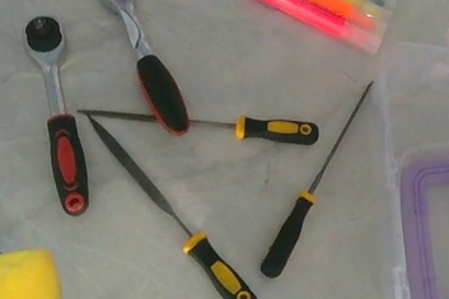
Q: To shove the black-and-red ratchet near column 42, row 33 toward the middle of the image, which side of it do you press on, right or left?
A: left
Q: Someone directly behind the camera, looking where it looks, wants to face the black-and-red ratchet. Should they turn right or left?
A: left
